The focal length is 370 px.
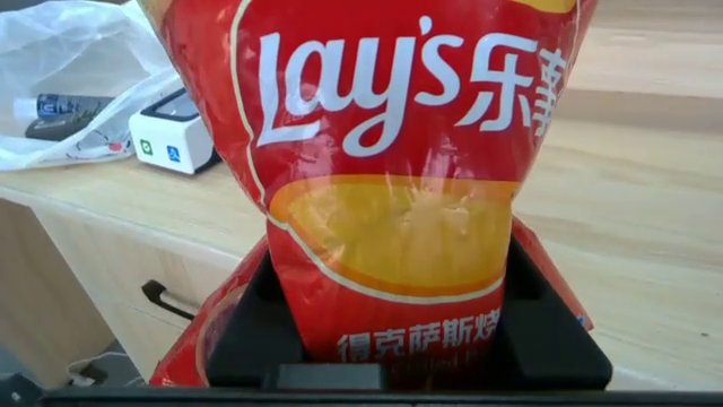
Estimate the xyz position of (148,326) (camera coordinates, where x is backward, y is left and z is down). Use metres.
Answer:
(-0.438, 0.253, 0.144)

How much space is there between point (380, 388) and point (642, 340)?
0.217 metres

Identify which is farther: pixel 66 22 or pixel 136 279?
pixel 66 22

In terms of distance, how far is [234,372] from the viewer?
65mm

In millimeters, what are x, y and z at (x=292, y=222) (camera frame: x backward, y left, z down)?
(-65, 12, 3)

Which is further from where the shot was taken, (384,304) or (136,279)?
(136,279)

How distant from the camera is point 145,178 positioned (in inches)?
15.57

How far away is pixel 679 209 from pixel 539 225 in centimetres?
11.2

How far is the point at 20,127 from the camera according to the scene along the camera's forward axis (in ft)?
1.640

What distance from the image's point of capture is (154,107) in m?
0.419

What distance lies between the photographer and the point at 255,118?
6.2 cm

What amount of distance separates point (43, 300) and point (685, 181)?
1508 millimetres

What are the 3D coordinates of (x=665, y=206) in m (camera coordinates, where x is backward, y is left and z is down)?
(-0.295, -0.242, 0.001)

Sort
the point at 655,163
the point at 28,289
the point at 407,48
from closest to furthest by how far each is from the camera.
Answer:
the point at 407,48
the point at 655,163
the point at 28,289

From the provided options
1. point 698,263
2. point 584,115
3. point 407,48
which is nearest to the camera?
point 407,48

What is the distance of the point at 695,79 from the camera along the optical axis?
46.7 centimetres

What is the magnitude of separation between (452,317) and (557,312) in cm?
2.6

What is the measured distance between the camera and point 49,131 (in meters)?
0.453

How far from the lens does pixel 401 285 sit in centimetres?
6.5

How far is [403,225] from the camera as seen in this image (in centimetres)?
6.2

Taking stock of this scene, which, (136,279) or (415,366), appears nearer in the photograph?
(415,366)
